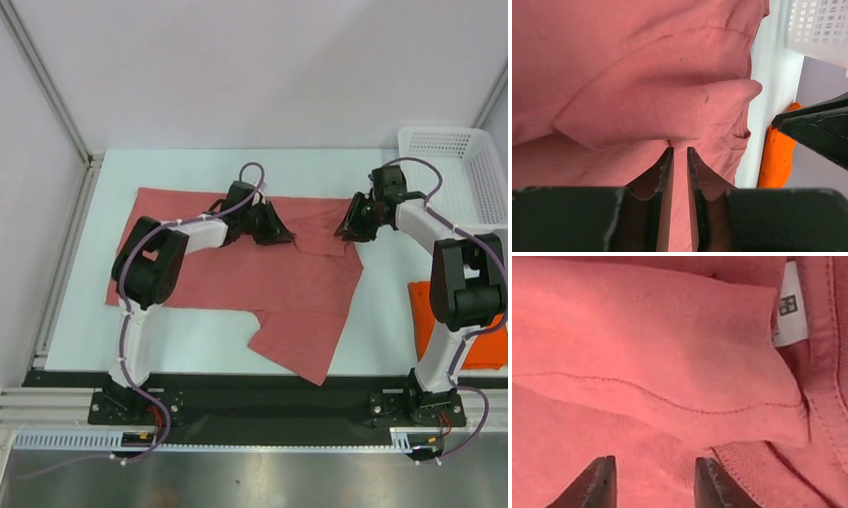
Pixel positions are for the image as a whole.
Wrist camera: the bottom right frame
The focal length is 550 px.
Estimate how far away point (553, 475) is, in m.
0.276
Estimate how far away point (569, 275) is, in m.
0.178
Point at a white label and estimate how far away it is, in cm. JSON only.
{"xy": [793, 302], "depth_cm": 16.3}
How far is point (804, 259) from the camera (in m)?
0.156
